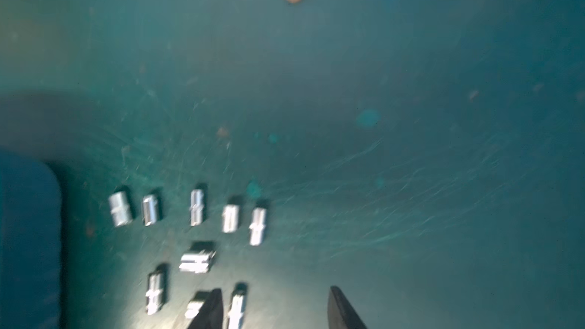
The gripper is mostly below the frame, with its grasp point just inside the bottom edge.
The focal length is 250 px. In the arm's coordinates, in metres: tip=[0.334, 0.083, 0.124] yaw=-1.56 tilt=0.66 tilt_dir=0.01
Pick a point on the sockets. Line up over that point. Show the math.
Sockets: pixel (197, 261)
Going straight down, the gripper lands at: (269, 265)
Offset right in the image ≈ -0.059 m
Offset up in the image ≈ 0.003 m
Image right, in the arm's axes = (cos(yaw), sin(yaw)) = (cos(-1.56), sin(-1.56)) = (0.011, -1.000)
Image up, in the arm's axes = (-sin(yaw), cos(yaw)) = (1.000, 0.011)
Move = offset right · image right + offset up · image up = -0.059 · (0.011, -1.000) + 0.003 · (1.000, 0.011) = (0.002, 0.059) m
Goal = tip + move = (0.334, 0.083) + (0.002, 0.059) = (0.336, 0.142) m
Distance to move = √(0.002² + 0.059²) = 0.059 m
Lined up before the move (within 0.02 m)? 0.059 ≥ 0.02, so no
